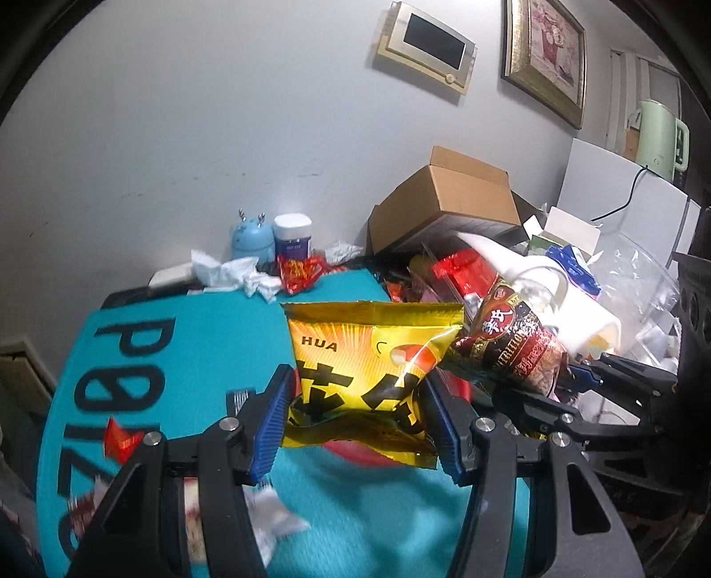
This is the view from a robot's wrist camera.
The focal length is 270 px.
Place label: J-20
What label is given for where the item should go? J-20
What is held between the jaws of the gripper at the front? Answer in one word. Packet
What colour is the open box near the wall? Cardboard brown
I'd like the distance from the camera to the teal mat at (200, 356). 330 millimeters
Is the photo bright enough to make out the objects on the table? Yes, it is bright enough
